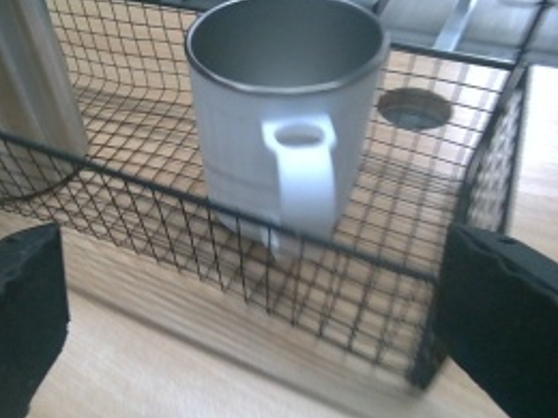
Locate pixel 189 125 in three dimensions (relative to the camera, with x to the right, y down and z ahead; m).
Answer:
(-0.064, -0.059, 0.327)

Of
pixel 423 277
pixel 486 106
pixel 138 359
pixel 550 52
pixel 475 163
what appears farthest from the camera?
pixel 550 52

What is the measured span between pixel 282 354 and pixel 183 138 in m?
0.169

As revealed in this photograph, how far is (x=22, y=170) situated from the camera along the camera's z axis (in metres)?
0.263

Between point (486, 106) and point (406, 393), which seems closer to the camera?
point (406, 393)

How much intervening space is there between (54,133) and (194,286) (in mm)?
127

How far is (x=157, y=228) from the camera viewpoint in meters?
0.263

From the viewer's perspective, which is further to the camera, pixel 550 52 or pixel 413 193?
pixel 550 52

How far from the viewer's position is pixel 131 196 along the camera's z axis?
0.281 meters

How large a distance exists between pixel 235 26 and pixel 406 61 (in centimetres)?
19.9

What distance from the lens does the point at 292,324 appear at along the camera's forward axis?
8.82 inches

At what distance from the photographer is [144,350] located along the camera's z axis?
8.35 inches

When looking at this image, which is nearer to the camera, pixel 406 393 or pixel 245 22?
pixel 406 393

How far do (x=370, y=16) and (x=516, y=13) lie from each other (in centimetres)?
187.8

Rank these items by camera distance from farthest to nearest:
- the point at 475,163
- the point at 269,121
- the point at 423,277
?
the point at 475,163 > the point at 269,121 > the point at 423,277

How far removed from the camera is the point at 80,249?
0.822 feet

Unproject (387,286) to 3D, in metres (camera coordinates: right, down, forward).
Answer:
(0.053, 0.039, 0.241)

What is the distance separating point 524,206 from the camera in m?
0.281

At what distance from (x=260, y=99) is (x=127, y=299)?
123 millimetres

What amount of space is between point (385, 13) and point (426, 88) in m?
1.594

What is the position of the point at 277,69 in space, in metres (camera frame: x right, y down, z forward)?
(-0.001, -0.074, 0.253)

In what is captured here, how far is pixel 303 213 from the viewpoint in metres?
0.169

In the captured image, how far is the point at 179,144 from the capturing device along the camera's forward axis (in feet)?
1.027
